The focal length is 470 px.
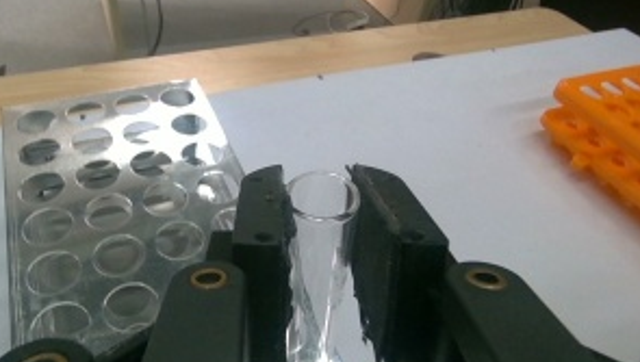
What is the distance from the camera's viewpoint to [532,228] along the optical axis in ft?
1.068

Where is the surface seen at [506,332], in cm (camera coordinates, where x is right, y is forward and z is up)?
(2.5, 6.5, -2.0)

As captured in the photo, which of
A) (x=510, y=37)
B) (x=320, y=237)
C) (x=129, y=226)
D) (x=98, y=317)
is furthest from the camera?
(x=510, y=37)

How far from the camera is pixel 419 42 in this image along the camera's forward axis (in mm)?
534

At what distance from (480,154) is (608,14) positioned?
1083 mm

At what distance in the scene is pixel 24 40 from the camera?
159.0cm

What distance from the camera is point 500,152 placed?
37.9 cm

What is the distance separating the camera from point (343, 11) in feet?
6.619

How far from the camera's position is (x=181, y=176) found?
207 millimetres

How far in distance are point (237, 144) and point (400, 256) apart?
0.270 meters

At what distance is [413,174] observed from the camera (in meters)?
0.345

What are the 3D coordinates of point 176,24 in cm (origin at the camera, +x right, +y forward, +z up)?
(-54.3, 175.0, 58.9)

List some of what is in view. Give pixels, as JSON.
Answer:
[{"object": "clear tube", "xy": [315, 265]}]

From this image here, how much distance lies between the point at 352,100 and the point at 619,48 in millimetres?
333

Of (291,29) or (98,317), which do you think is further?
(291,29)

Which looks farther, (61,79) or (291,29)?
(291,29)

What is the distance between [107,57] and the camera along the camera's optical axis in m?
1.573

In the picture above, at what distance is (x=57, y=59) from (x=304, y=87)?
57.90 inches
